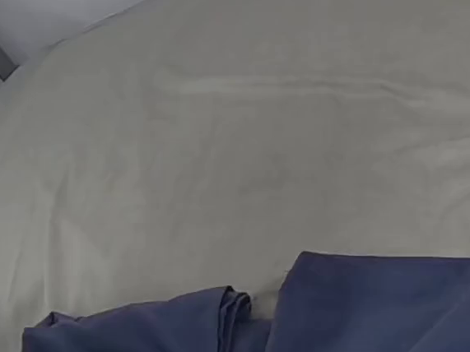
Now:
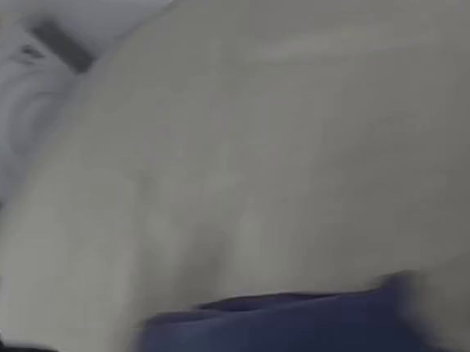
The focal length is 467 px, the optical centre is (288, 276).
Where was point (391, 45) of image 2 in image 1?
[269, 123]
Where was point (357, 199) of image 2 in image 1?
[227, 231]
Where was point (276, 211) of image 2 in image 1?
[168, 234]
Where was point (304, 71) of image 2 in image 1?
[203, 130]
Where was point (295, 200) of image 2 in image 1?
[183, 227]
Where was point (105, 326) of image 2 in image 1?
[14, 317]
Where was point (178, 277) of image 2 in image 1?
[84, 278]
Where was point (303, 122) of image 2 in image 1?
[196, 171]
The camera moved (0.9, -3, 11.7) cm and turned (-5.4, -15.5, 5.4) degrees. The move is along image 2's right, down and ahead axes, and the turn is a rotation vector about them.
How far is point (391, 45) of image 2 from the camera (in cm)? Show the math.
Same point in image 1: (269, 123)
Lens distortion: too large to triangulate
Depth by eye ~ 31.0 cm
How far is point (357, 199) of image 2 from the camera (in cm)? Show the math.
Same point in image 1: (227, 231)
Lens distortion: small
Corrected for the turn = (227, 231) rotated by (5.4, 15.5, -5.4) degrees = (348, 186)
Shift in y = 186 - 199 = -13 px
Pixels from centre = 186 - 276 = -90 px
Depth = (focal length * move down - pixels from centre * move ahead) / shift = (467 * (-3) - (-90) * 11.7) / (-13) = (-1401 - (-1053)) / (-13) = -348 / (-13) = 26.8 cm
